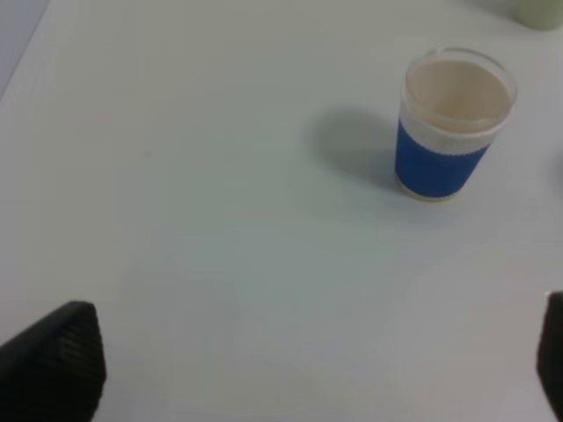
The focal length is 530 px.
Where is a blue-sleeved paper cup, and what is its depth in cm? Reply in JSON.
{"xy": [450, 132], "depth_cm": 32.3}
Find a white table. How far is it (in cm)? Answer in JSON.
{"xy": [220, 220], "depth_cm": 38.6}
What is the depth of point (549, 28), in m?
0.498
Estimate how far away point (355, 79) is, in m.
0.476
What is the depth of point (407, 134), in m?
0.351
